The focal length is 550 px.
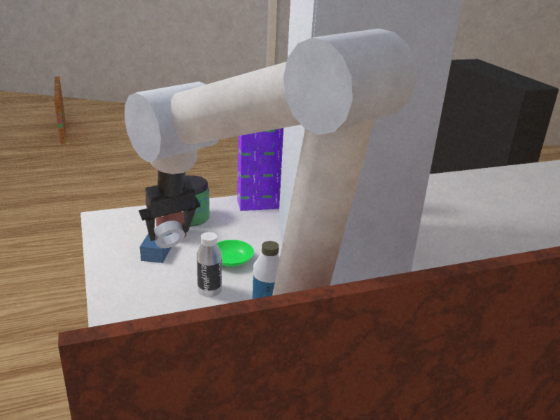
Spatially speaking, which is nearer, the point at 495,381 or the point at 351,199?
the point at 351,199

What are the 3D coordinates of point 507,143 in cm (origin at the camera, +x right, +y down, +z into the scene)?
(90.0, -26.2, 218.9)

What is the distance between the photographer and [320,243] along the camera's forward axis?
64.5 cm

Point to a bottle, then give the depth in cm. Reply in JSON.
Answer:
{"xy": [209, 266], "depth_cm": 102.3}

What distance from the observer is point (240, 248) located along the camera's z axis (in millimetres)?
1195

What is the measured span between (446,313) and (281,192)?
0.668 meters

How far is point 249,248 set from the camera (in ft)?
3.877

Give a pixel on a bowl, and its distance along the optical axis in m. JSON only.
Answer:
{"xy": [235, 252], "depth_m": 1.192}

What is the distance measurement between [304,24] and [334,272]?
0.428m

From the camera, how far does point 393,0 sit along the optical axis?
2.562ft

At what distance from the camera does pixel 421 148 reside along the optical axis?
0.892 m

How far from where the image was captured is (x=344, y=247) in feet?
3.182

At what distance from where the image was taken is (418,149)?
2.926ft

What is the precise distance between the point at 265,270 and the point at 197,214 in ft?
1.227

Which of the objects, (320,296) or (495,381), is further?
(495,381)

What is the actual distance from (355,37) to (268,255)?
48.9 centimetres

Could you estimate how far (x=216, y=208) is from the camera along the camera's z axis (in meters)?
1.376

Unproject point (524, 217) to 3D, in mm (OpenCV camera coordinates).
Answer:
(626, 19, 1413)

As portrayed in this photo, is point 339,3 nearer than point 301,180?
No
